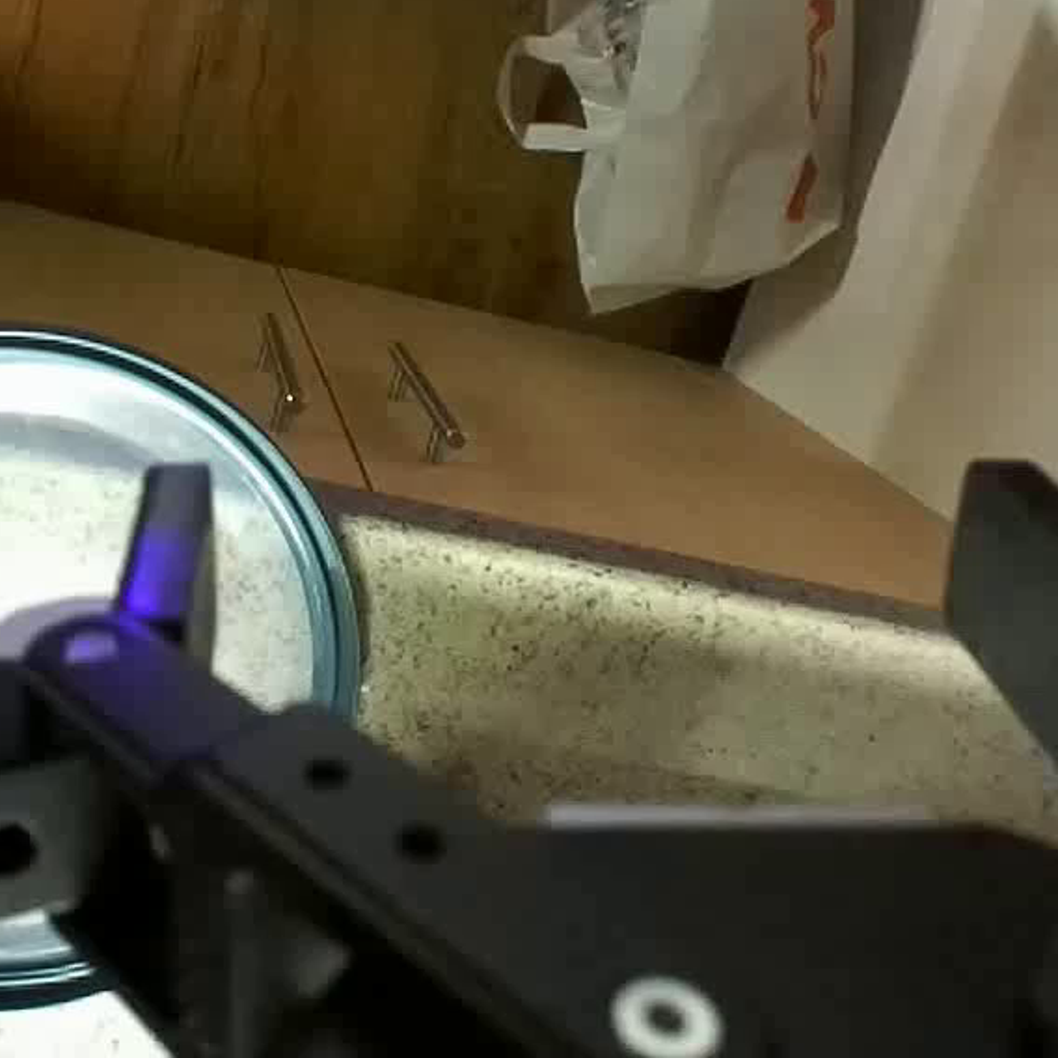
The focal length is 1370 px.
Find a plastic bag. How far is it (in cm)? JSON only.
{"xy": [705, 58], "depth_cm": 108.8}
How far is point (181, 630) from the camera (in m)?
0.127
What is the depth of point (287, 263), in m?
1.396
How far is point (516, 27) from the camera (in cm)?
134.8
